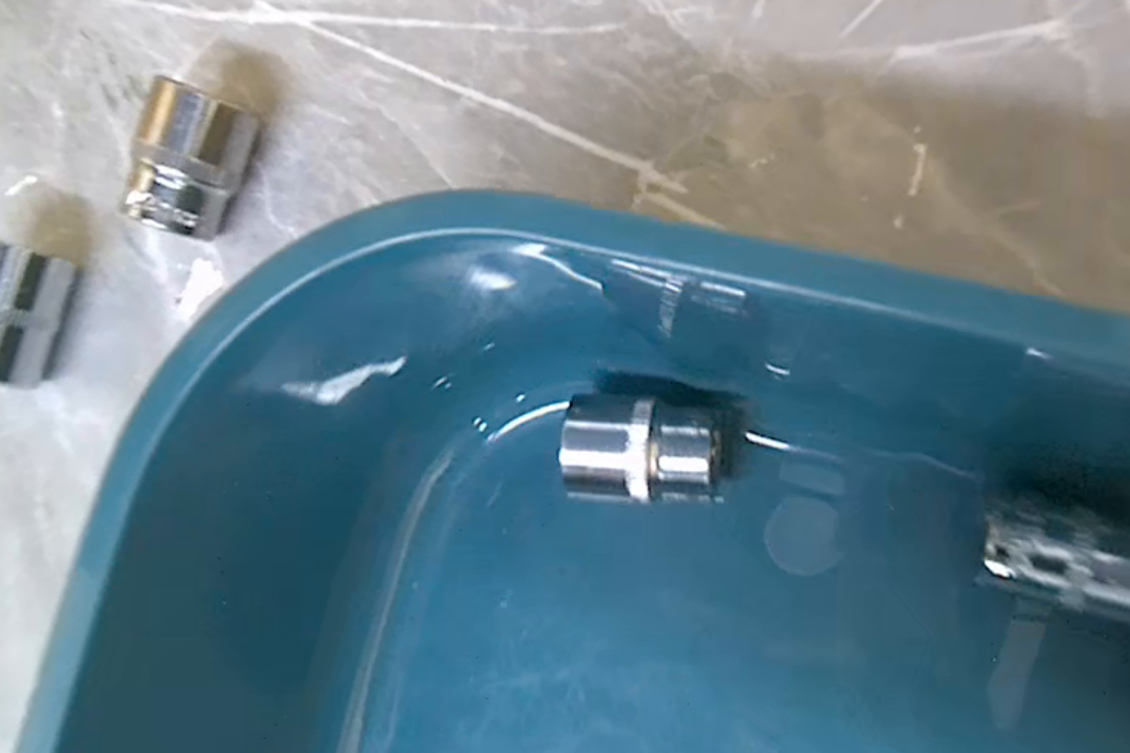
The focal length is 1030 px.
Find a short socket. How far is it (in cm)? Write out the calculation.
Pixel: (198, 136)
Opposite edges: (165, 228), (209, 96)
Apparent size = √((209 - 165)² + (228 - 96)²) = 139 px
Actual size ≈ 2.5 cm
Depth = focal length · actual size / apparent size = 1030 · 2.5 / 139 = 18.5 cm
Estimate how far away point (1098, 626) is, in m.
0.166
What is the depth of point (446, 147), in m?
0.203
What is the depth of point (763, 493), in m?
0.176
